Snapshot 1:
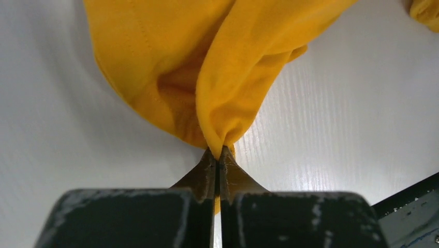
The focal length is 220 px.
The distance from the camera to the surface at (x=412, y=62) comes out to 204 millimetres.
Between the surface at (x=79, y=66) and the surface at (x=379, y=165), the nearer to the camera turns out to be the surface at (x=79, y=66).
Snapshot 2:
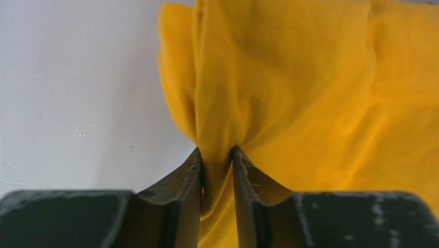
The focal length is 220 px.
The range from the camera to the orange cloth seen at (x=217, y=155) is 131 millimetres.
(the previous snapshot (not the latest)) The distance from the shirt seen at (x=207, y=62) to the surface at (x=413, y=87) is 215 millimetres.
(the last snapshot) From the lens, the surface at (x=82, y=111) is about 192 millimetres away.
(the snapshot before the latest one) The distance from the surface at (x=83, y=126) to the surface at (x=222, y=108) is 80 millimetres.
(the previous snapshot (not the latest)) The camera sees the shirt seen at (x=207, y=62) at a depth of 117 millimetres.
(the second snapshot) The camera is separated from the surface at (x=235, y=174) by 124 millimetres.
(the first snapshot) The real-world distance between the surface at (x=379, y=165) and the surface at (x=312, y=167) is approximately 87 millimetres.
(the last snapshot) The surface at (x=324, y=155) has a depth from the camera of 212 millimetres.
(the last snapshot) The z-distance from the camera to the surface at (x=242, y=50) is 160 millimetres.
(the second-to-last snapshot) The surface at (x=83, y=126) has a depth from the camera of 125 millimetres.
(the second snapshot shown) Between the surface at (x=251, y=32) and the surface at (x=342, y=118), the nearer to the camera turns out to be the surface at (x=251, y=32).
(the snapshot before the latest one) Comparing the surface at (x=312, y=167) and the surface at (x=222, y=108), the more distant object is the surface at (x=312, y=167).
